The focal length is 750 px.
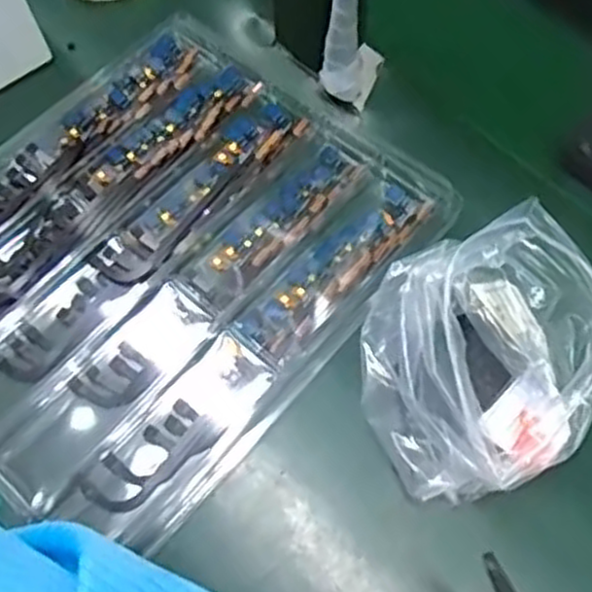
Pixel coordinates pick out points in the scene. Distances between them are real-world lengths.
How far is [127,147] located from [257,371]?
0.156 metres

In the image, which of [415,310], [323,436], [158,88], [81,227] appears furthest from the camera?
[158,88]

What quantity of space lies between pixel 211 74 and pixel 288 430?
0.224 meters

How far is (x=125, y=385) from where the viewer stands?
0.379 meters

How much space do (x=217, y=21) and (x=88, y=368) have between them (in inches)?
9.59

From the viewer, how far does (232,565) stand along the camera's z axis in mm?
345

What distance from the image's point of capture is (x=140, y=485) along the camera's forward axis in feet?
1.173

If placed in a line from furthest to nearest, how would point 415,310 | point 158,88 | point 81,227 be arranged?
1. point 158,88
2. point 81,227
3. point 415,310

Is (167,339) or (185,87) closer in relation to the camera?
(167,339)

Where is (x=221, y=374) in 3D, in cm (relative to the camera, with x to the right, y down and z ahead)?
(-3.7, 3.8, 37.5)

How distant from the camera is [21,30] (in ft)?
1.407

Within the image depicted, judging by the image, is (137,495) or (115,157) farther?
(115,157)

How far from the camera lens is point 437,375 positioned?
0.323m

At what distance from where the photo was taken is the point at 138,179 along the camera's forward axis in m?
0.423

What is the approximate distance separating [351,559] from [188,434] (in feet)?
0.311

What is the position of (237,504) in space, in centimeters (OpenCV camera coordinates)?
(-2.7, 9.6, 35.5)

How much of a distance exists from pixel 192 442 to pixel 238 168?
0.156 m

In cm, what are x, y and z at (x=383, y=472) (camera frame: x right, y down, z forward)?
(4.2, 8.3, 36.2)

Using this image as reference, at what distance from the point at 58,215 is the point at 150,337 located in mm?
91

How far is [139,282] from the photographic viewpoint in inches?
15.66

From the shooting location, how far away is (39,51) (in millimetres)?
459

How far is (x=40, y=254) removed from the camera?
0.403 meters

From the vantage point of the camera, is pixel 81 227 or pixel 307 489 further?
pixel 81 227
